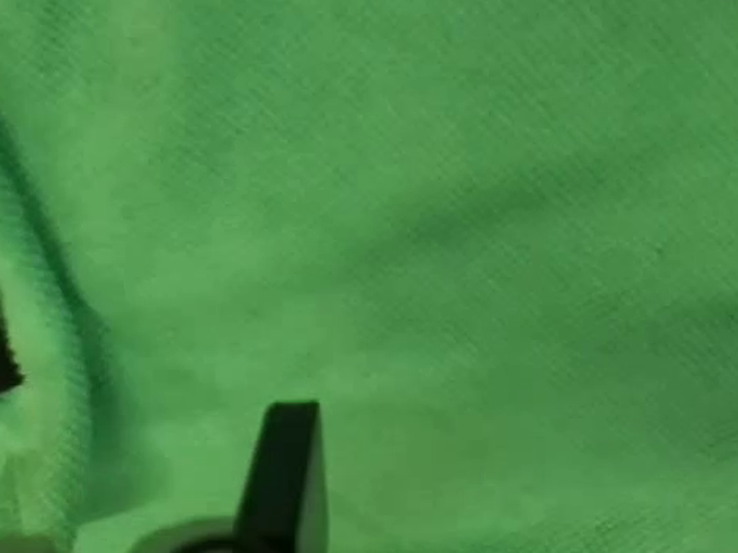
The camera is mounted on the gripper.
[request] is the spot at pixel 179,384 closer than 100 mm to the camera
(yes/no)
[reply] no
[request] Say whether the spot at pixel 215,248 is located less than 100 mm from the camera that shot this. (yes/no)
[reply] no
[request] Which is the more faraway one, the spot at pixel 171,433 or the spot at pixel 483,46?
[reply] the spot at pixel 171,433
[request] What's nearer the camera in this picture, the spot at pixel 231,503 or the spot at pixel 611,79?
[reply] the spot at pixel 611,79
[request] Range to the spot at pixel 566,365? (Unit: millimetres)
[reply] ~232 mm
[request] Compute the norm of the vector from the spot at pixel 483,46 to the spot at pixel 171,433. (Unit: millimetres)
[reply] ~113 mm
